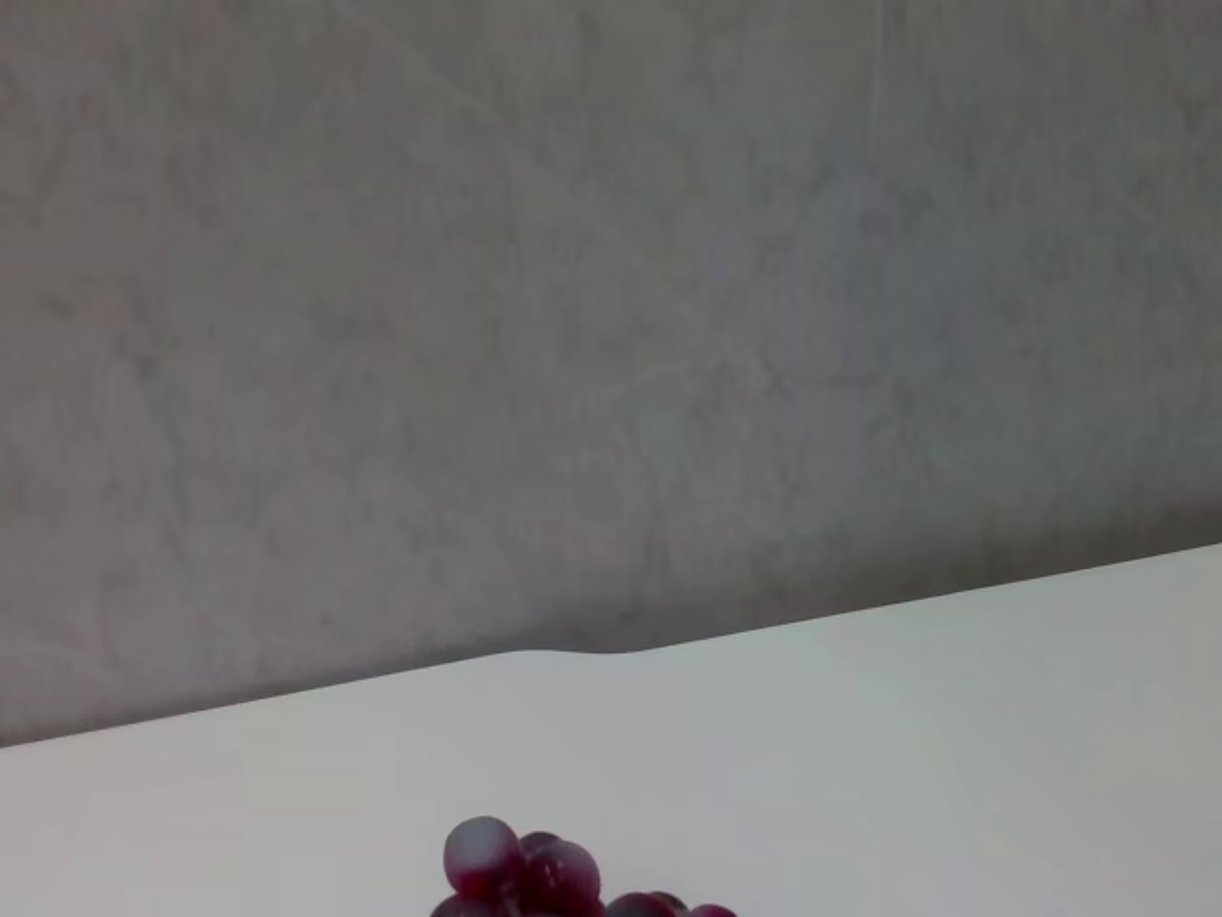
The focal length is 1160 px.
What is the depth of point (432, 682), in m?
0.49
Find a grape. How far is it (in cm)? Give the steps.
Location: (482, 858)
Endpoints: (453, 830), (507, 884)
Span in pixels = sqrt((507 - 453)^2 + (884 - 830)^2) = 76 px
True span: about 1.6 cm
Depth = focal length * true span / span in pixels = 1160 * 1.6 / 76 = 24.4 cm
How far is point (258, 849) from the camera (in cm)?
39.1
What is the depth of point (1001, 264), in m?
0.50
